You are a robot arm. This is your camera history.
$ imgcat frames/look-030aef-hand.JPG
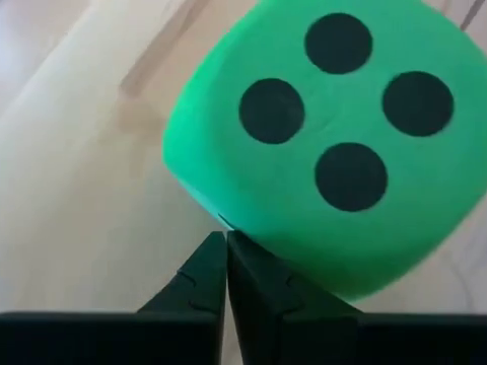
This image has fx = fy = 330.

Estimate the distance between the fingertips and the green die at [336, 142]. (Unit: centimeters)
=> 4.8
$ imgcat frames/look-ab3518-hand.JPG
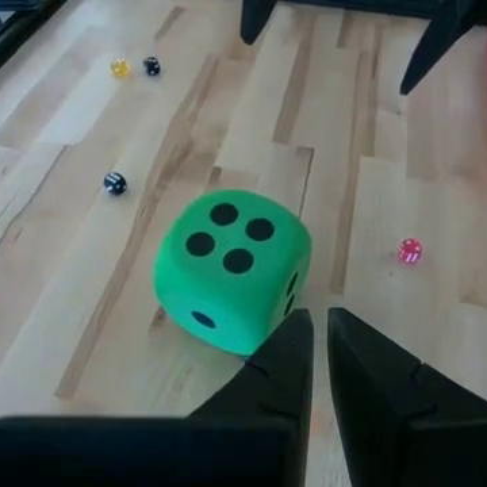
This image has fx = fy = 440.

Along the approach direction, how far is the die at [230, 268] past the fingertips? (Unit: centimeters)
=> 13.1
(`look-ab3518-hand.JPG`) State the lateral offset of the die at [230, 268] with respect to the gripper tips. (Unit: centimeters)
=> 3.9 left
